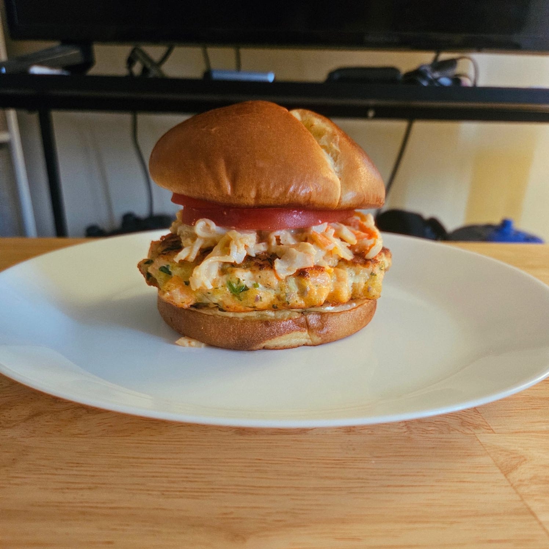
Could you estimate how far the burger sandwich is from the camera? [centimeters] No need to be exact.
30

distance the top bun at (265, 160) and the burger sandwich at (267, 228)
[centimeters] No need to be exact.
3

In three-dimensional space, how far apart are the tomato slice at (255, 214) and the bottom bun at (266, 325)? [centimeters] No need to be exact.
5

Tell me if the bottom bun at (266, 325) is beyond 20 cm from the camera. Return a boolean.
True

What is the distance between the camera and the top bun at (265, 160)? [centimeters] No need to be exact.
28

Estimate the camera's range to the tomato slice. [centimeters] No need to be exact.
30

